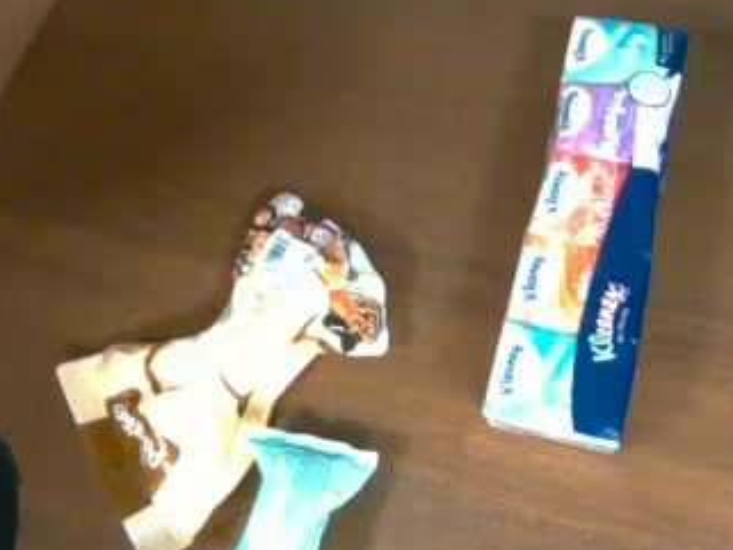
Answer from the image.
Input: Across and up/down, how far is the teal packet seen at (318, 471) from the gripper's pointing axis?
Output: left: 6.5 cm / down: 24.4 cm
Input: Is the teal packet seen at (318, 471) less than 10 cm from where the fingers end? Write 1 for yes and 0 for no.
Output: 0
